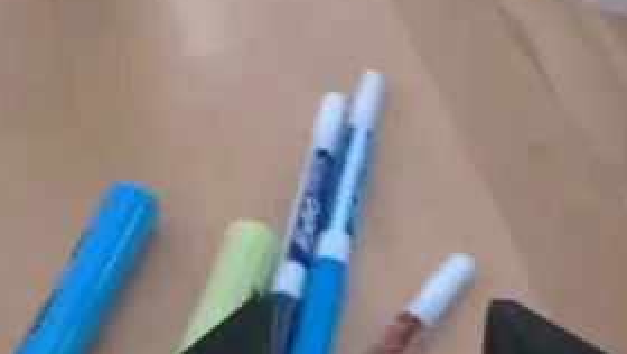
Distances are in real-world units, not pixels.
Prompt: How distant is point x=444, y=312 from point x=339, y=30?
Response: About 13.8 centimetres

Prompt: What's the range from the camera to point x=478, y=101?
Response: About 29.6 centimetres

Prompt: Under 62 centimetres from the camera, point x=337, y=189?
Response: Yep

